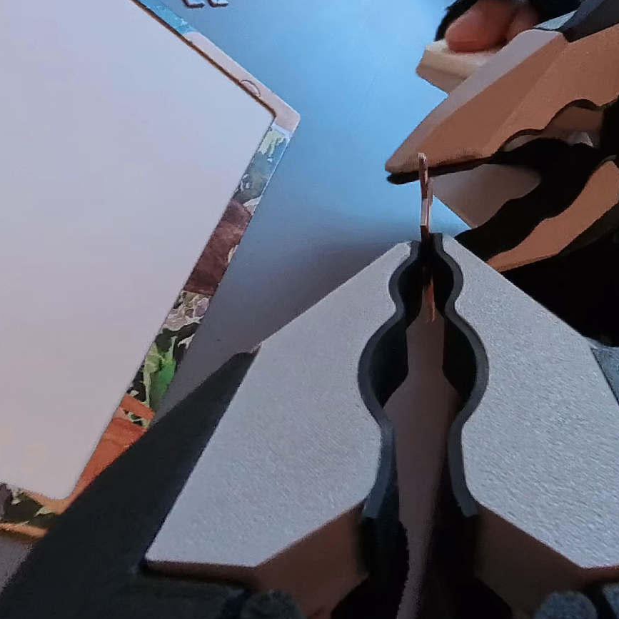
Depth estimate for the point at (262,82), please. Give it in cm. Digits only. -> 41.8
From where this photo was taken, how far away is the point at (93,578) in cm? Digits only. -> 7.1
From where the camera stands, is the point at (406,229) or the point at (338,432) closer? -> point at (338,432)
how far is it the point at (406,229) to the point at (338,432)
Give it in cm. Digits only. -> 38.3
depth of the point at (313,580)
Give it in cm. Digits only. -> 7.1
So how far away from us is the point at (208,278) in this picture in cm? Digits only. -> 34.0
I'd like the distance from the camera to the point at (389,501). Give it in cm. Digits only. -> 7.5
